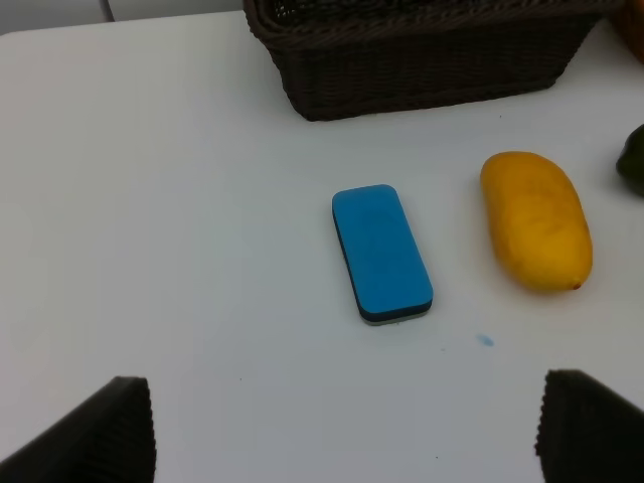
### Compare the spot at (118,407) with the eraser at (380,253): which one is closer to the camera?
spot at (118,407)

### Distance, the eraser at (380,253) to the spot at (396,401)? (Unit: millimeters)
100

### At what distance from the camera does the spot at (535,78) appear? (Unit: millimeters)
513

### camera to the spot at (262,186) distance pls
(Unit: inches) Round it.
19

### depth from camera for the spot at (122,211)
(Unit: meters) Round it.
0.47

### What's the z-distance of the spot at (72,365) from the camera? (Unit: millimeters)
395

